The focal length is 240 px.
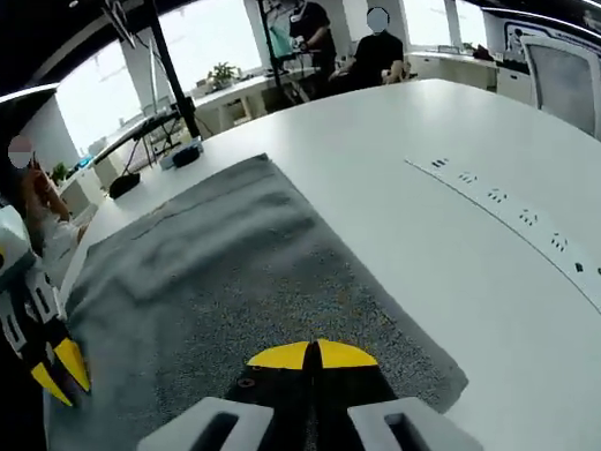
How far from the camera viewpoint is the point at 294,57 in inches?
58.49

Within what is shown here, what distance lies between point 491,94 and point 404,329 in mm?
797

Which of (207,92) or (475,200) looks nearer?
(475,200)

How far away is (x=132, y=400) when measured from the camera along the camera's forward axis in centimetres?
10.9

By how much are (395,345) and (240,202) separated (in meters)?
0.216

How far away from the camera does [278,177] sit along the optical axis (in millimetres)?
297

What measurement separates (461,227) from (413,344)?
0.112 meters

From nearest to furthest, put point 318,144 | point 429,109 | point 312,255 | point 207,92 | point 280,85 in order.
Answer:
1. point 312,255
2. point 318,144
3. point 429,109
4. point 280,85
5. point 207,92

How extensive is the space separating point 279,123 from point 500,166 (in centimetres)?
43.6

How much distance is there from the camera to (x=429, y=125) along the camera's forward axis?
0.343 meters

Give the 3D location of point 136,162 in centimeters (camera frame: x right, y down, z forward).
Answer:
(-285.1, -111.8, 344.2)

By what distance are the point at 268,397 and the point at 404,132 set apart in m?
0.382

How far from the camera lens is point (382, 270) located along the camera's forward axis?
0.162 m

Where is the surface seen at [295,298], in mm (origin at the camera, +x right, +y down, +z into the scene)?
(-3, 48, 156)

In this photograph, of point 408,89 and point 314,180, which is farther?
point 408,89

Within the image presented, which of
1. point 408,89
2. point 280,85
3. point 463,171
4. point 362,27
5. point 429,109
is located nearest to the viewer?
point 463,171

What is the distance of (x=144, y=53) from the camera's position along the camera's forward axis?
274.4 centimetres

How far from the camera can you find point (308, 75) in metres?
1.848

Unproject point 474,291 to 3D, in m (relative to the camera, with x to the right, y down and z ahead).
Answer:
(0.115, 0.043, 0.127)

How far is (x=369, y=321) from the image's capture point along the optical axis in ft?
0.431

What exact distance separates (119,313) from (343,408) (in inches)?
9.05

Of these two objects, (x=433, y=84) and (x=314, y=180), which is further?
(x=433, y=84)

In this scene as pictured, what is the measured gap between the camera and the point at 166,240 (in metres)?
0.249
